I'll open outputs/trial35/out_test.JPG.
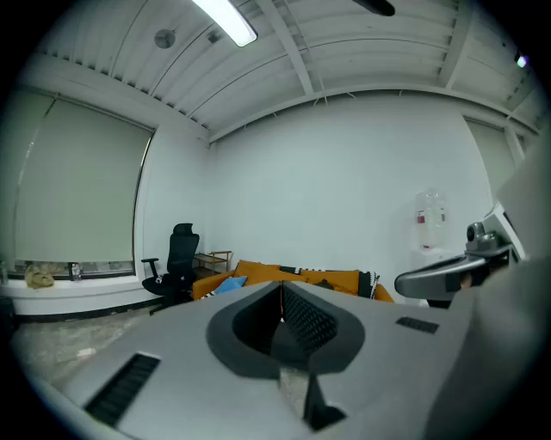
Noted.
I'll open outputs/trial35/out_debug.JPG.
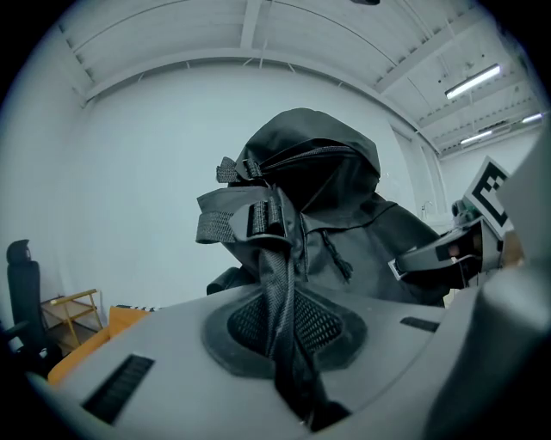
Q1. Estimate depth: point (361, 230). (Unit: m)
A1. Close to 0.16 meters.

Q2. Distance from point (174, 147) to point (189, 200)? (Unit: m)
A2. That's roughly 0.38 meters.

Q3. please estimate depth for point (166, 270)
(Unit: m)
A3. Somewhere near 0.56 meters.

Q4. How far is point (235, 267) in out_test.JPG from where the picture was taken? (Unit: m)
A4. 1.68 meters.

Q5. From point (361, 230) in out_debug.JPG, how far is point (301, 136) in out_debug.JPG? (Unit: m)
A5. Roughly 0.15 meters in a straight line.

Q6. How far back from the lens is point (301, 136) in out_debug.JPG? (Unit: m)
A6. Maybe 0.13 meters.

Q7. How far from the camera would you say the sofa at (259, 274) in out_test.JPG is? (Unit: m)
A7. Maybe 1.20 meters.

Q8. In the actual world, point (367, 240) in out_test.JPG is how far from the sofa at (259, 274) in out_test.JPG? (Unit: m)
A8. Around 1.06 meters, point to point.

